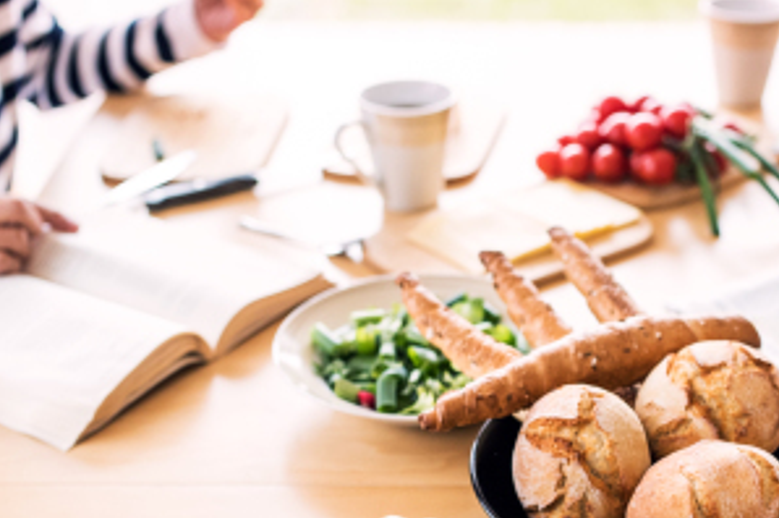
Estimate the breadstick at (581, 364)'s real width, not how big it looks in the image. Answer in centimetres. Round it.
3 cm
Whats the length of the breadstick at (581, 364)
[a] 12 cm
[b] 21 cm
[b]
